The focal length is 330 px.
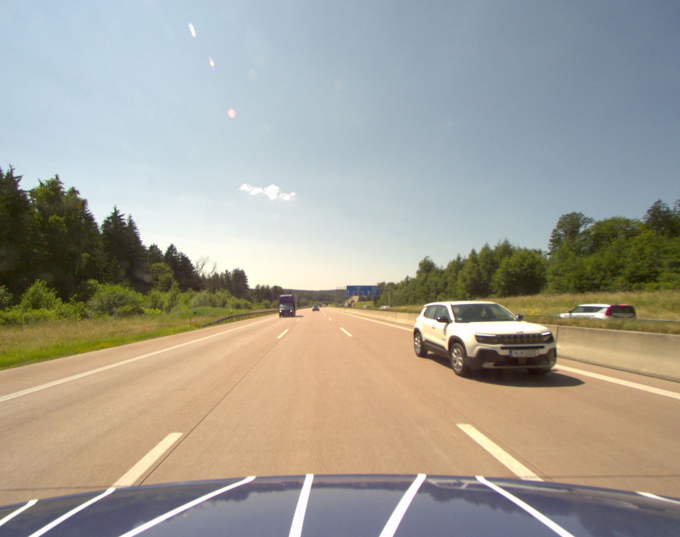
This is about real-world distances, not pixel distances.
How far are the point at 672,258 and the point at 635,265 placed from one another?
10.5 ft

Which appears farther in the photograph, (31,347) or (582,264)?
(582,264)

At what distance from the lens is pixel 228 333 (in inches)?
772

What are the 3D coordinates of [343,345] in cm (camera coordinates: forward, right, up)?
(1331, 5, -316)

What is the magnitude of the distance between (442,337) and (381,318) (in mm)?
22602

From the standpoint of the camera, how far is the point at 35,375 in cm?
782

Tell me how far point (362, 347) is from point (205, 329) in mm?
15990

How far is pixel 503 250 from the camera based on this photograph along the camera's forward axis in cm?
7381

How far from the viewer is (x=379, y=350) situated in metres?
11.6

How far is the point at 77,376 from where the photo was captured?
771 centimetres

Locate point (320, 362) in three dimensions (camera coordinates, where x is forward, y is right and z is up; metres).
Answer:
(9.10, -0.61, -2.69)

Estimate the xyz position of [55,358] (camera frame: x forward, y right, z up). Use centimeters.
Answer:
(1041, -1002, -313)

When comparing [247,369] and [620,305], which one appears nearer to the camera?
[247,369]

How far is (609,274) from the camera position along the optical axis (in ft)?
158

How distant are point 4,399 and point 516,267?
68463 mm

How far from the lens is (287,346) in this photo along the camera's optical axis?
1304cm

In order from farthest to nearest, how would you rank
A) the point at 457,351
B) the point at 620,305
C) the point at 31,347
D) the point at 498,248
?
1. the point at 498,248
2. the point at 620,305
3. the point at 31,347
4. the point at 457,351

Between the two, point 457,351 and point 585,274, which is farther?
point 585,274

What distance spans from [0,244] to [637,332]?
6189 centimetres

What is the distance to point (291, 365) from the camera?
29.3 ft

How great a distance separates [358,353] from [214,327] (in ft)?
59.6

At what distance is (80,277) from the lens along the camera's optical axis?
57.3m

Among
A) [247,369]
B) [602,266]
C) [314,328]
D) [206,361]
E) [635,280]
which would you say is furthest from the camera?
[602,266]
